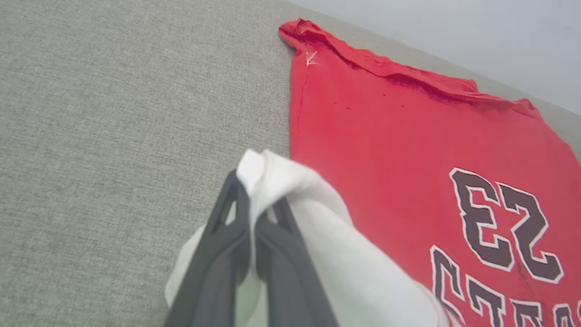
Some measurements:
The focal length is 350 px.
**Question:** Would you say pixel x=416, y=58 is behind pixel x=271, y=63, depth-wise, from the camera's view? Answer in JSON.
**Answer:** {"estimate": true}

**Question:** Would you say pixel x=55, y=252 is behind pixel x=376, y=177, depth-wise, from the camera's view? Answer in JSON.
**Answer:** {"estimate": false}

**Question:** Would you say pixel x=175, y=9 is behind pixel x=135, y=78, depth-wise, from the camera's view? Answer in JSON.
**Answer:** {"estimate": true}

